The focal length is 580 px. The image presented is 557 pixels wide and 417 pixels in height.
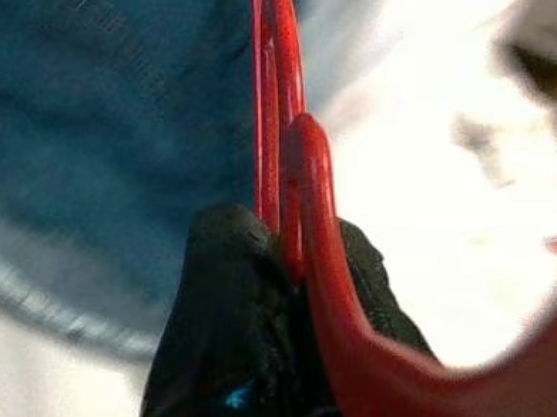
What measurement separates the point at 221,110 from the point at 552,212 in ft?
1.015

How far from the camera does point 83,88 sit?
0.924 ft

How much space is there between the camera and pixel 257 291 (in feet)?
0.215

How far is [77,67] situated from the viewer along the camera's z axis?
28.0cm

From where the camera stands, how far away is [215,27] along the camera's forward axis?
31.0 centimetres

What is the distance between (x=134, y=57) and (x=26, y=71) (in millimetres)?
53

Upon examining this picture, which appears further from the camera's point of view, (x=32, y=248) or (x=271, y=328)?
(x=32, y=248)

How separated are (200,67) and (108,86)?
5.1 centimetres

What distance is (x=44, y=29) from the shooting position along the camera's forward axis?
0.275m

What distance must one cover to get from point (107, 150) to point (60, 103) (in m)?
0.033

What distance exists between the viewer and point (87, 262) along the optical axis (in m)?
0.247

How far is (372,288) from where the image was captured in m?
0.069

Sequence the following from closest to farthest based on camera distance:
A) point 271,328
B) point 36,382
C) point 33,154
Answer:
point 271,328 < point 36,382 < point 33,154

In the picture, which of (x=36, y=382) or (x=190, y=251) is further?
(x=36, y=382)

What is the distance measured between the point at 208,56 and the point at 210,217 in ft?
0.811

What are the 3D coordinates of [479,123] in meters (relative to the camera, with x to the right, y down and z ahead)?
(0.165, -0.071, 0.492)

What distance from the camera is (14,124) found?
0.272 metres

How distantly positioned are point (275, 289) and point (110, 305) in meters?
0.192

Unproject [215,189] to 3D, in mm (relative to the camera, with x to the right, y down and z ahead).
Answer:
(-34, -9, 302)

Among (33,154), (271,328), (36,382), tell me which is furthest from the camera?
(33,154)

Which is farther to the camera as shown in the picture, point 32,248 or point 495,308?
point 495,308

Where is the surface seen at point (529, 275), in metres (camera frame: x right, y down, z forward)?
(0.127, 0.034, 0.308)

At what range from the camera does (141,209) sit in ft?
0.909
